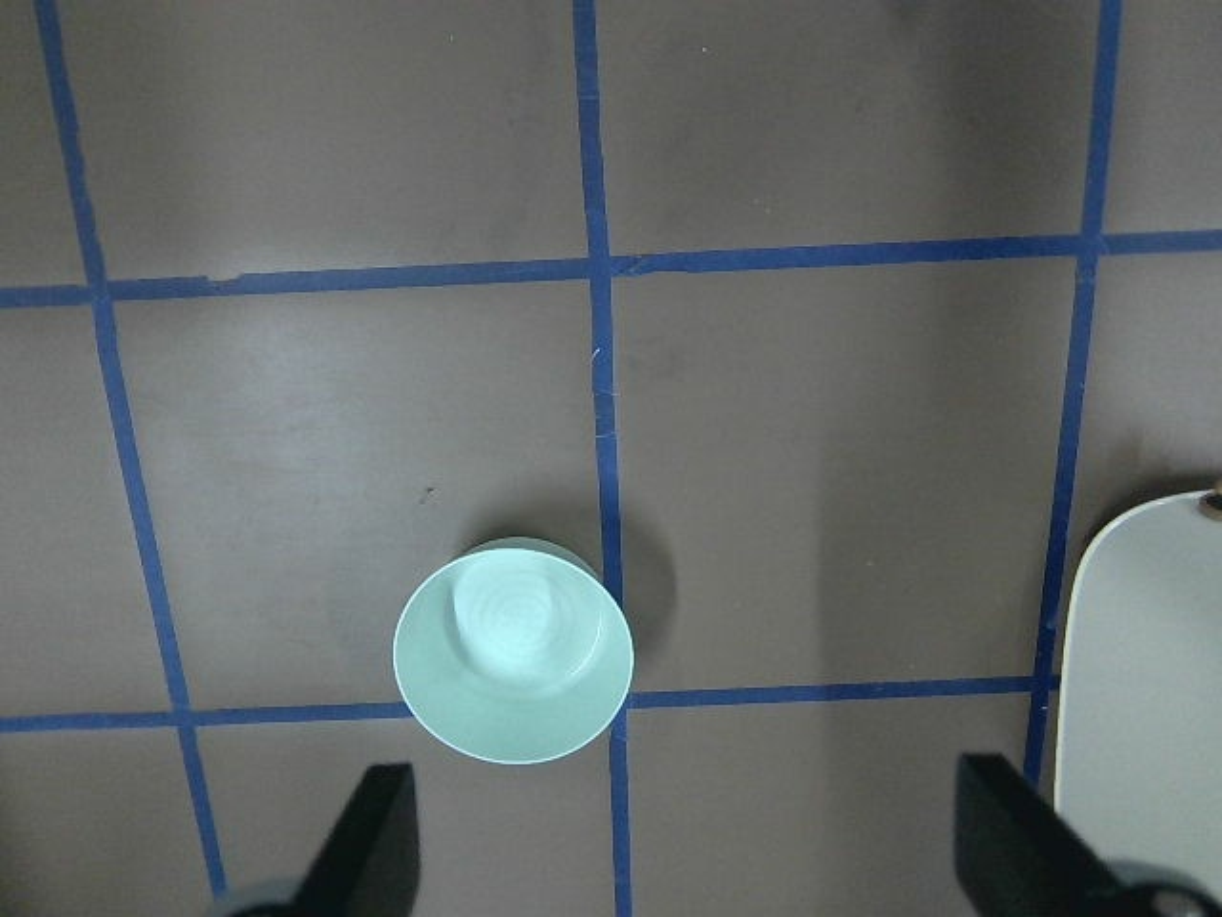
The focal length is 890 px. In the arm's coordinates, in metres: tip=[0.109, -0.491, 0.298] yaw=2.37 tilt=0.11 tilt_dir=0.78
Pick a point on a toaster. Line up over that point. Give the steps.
Toaster: at (1146, 707)
Where the gripper would land: (639, 440)
Gap right in the picture ≈ 0.279 m
Gap up in the picture ≈ -0.159 m
Picture right, in the arm's axes = (cos(yaw), sin(yaw)) = (cos(2.37), sin(2.37)) = (-0.717, 0.697)
Picture up, in the arm's axes = (-sin(yaw), cos(yaw)) = (-0.697, -0.717)
Move = gap right * picture right + gap up * picture up = 0.279 * (-0.717, 0.697) + (-0.159) * (-0.697, -0.717) = (-0.089, 0.308) m
Goal = tip + move = (0.109, -0.491) + (-0.089, 0.308) = (0.020, -0.183) m
Length of the move = sqrt((-0.089)^2 + 0.308^2) = 0.321 m
Lined up before the move (within 0.02 m)? 0.321 >= 0.02, so no
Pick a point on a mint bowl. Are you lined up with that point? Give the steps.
Mint bowl: at (510, 650)
Where the gripper would land: (639, 440)
Gap right in the picture ≈ -0.073 m
Gap up in the picture ≈ -0.117 m
Picture right, in the arm's axes = (cos(yaw), sin(yaw)) = (cos(2.37), sin(2.37)) = (-0.717, 0.697)
Picture up, in the arm's axes = (-sin(yaw), cos(yaw)) = (-0.697, -0.717)
Move = gap right * picture right + gap up * picture up = -0.073 * (-0.717, 0.697) + (-0.117) * (-0.697, -0.717) = (0.134, 0.033) m
Goal = tip + move = (0.109, -0.491) + (0.134, 0.033) = (0.243, -0.458) m
Length of the move = sqrt(0.134^2 + 0.033^2) = 0.138 m
Lined up (within 0.02 m)? 0.138 >= 0.02, so no
